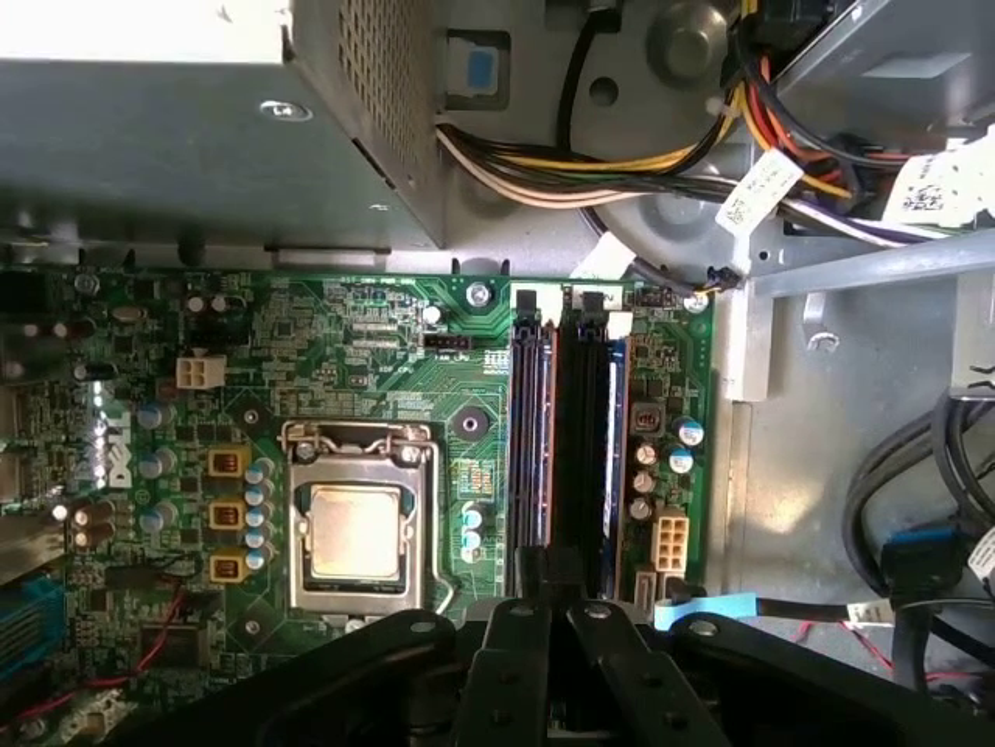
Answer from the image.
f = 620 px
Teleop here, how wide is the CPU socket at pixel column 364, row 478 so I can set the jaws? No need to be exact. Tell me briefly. 5 cm wide.
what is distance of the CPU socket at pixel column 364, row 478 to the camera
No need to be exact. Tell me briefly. Depth: 21 cm.
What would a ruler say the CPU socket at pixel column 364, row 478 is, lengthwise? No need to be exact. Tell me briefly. Probably 7 cm.
